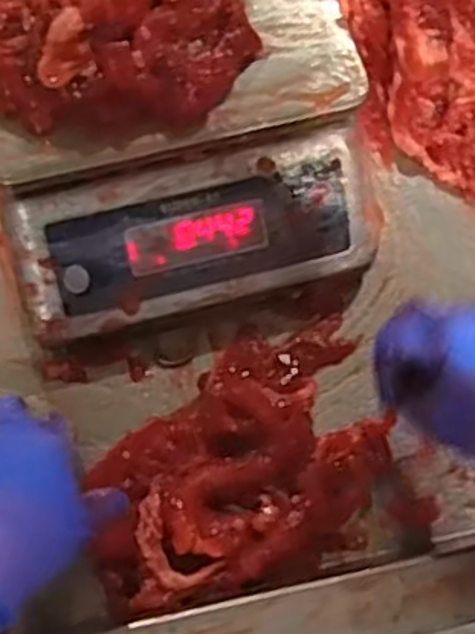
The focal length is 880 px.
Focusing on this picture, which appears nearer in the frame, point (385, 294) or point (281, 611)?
point (281, 611)

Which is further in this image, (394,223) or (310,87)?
(394,223)

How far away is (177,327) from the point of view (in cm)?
56.7

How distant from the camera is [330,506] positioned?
0.54m

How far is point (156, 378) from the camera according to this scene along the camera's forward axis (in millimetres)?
561

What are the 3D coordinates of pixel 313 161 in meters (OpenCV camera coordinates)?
(0.046, -0.094, 0.532)

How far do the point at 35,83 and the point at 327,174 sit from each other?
18.2 cm

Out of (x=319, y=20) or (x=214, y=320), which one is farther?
(x=214, y=320)

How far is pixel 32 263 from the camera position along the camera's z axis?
1.688ft

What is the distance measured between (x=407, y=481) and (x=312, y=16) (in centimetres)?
28.7

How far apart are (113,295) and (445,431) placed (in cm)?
20.7

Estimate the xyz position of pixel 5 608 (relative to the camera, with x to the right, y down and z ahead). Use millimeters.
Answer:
(-97, 122, 370)

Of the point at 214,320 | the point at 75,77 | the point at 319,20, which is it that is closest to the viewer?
the point at 75,77

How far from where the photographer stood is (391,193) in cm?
60.9

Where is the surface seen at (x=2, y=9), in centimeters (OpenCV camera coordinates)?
(-12.7, -16.5, 46.7)

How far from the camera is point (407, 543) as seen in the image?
544 millimetres

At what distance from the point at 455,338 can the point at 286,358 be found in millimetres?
152

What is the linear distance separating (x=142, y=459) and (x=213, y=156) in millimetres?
185

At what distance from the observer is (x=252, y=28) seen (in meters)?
0.51

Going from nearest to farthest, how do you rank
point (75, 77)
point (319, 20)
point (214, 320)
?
point (75, 77)
point (319, 20)
point (214, 320)

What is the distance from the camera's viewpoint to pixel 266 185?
1.740 ft

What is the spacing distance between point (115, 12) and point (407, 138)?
0.780 feet

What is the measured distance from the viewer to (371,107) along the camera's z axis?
2.033 ft
